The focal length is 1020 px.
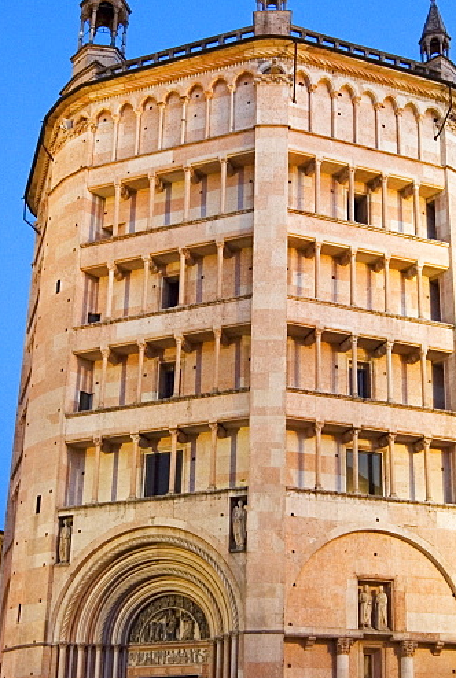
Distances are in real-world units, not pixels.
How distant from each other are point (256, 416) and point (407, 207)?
1259 centimetres

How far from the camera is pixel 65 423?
39558 millimetres

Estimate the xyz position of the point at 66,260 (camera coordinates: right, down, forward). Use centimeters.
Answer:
(-659, -322, 4294)

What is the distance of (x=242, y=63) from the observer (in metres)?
42.3

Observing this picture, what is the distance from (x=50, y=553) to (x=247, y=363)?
33.3 ft

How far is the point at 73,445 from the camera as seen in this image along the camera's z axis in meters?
39.5

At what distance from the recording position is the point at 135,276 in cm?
4183

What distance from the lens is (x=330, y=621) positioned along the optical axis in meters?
33.8

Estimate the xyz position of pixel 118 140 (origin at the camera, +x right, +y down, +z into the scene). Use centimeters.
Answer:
(-453, -828, 4395)

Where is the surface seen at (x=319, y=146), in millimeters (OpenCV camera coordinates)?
(3636, -7608, 40821)

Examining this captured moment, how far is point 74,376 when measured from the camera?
4051 cm

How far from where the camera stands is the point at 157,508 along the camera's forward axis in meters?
36.3

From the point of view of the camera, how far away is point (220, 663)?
33861 mm

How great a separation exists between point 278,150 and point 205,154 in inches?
129

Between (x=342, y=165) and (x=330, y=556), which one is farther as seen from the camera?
(x=342, y=165)

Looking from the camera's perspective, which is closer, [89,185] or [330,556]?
[330,556]

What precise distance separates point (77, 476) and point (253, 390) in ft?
27.3

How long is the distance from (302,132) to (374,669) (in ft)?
67.5

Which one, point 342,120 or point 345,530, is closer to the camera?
point 345,530

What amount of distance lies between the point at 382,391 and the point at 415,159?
413 inches

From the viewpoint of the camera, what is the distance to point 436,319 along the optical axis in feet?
135
